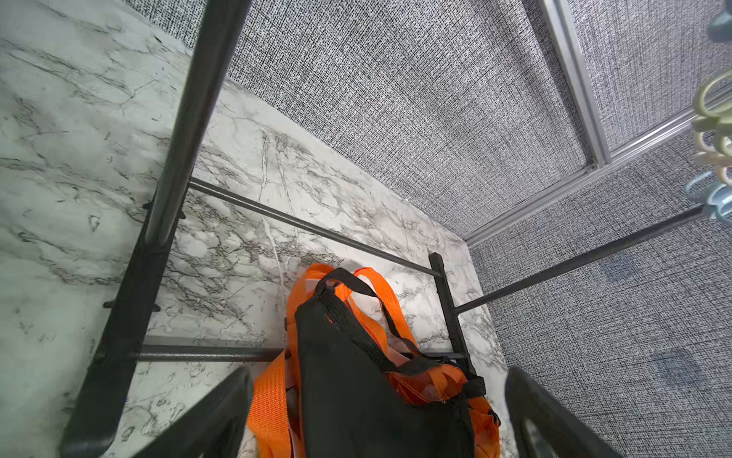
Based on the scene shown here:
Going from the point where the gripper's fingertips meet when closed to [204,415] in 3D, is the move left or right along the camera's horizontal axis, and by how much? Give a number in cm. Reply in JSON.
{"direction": "left", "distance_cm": 4.6}

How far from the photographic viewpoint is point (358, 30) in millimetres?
464

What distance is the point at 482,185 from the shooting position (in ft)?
2.59

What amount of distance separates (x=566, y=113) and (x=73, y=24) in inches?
35.10

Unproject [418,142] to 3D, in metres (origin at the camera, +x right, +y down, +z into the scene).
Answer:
(0.114, -0.216, 0.651)

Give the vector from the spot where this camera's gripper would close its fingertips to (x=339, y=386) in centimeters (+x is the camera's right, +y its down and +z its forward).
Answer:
(-3.4, 9.3, 16.2)

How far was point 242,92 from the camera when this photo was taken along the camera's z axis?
1.514 feet

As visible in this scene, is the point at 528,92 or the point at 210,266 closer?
the point at 210,266

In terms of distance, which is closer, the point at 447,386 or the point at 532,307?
the point at 447,386

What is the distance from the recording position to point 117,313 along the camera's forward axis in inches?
8.15

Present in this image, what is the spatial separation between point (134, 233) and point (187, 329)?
105mm

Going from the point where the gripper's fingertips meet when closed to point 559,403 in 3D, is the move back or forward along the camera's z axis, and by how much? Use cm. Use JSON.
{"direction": "back", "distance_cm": 2.1}

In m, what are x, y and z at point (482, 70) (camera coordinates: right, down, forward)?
(0.230, -0.321, 0.539)

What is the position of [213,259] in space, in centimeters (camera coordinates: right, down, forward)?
(-18.6, 2.9, 29.7)

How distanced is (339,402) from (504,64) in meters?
0.64

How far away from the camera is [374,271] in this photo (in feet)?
1.54

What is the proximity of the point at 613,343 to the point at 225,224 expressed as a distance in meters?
0.89

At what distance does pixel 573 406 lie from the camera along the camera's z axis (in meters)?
0.65

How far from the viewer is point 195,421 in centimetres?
6.7

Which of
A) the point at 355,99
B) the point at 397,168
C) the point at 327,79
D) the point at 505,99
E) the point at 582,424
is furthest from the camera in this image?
the point at 397,168

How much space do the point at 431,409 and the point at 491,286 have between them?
663mm

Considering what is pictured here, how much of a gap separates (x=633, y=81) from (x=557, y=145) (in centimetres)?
17.9

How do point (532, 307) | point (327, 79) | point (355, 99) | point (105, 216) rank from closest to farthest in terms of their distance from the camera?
point (105, 216)
point (327, 79)
point (355, 99)
point (532, 307)

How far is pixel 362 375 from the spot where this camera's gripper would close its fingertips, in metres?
0.20

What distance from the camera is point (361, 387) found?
0.880 ft

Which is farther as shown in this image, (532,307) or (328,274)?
(532,307)

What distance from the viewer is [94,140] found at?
0.27 metres
